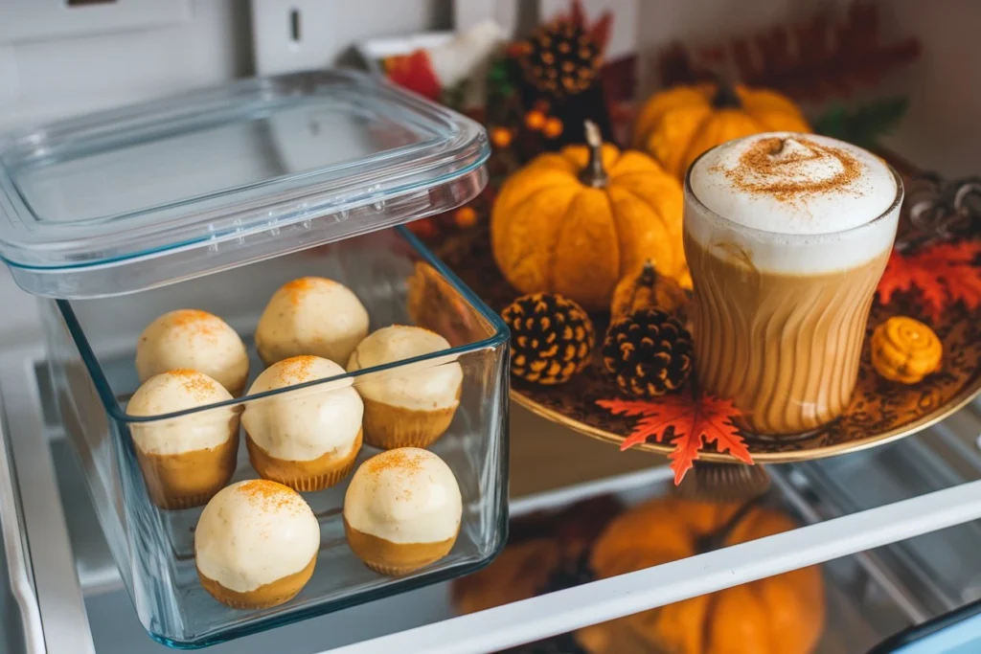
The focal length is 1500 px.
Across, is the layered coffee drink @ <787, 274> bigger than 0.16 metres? no
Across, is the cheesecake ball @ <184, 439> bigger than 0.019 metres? yes
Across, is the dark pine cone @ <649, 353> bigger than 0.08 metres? no
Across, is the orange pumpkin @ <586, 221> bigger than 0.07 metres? yes
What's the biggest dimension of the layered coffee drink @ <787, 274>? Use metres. 0.114
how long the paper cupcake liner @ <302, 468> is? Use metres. 0.037
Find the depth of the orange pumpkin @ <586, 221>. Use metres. 0.662
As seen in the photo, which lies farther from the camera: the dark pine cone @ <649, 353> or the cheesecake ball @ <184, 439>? dark pine cone
